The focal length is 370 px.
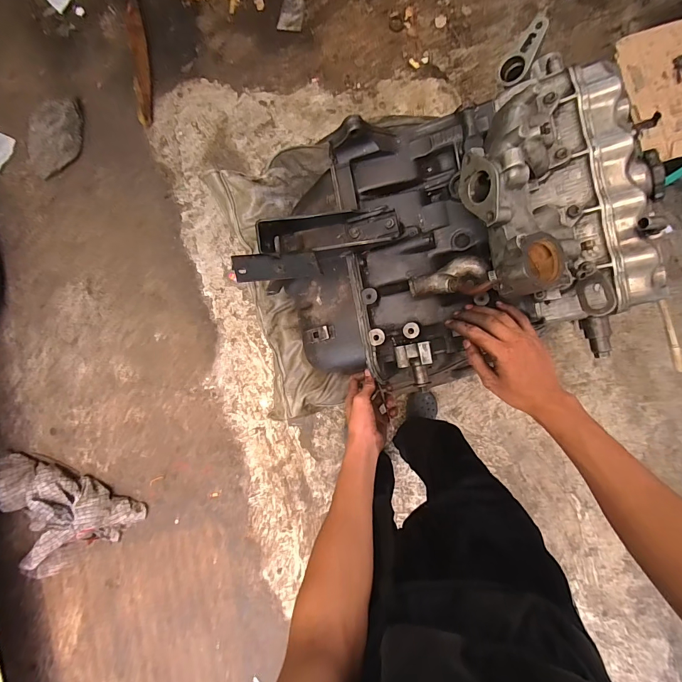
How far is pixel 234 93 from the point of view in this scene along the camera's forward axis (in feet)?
4.04

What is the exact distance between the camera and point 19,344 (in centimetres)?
120.8

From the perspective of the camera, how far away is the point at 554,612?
406mm

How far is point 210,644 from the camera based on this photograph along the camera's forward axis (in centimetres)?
118.6

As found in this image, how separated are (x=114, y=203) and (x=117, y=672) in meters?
1.56

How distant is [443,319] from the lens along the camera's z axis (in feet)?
1.71

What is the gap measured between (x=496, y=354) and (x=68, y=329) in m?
1.34

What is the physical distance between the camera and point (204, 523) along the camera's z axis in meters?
1.20

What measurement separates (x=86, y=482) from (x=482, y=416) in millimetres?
1315

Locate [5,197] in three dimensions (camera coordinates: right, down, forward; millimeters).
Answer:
(-1148, -491, 1227)

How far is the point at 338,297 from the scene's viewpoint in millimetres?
566

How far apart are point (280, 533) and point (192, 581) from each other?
320 millimetres

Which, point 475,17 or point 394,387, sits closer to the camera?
point 394,387

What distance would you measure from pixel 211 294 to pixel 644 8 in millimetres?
1704

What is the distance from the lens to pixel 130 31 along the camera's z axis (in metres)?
1.21

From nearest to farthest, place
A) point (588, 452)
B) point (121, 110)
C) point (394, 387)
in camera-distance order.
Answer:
point (588, 452)
point (394, 387)
point (121, 110)

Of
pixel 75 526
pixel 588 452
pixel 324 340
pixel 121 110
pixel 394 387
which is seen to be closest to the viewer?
pixel 588 452

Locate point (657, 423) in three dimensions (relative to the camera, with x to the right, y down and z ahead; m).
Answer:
(1.077, 0.279, 1.260)

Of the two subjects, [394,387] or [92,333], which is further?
[92,333]

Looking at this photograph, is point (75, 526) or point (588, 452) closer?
point (588, 452)

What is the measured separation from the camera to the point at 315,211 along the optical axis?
574 millimetres

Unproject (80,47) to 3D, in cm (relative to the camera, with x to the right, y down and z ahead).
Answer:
(-88.4, -99.7, 122.1)

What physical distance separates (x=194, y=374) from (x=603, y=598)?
5.055ft
